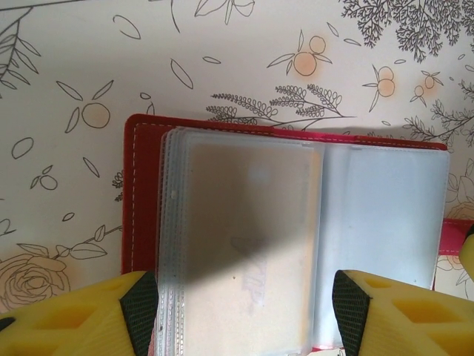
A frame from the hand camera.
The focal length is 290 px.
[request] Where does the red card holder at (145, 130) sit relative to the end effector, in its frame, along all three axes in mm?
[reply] 36 millimetres to the left, 42 millimetres up, 31 millimetres forward
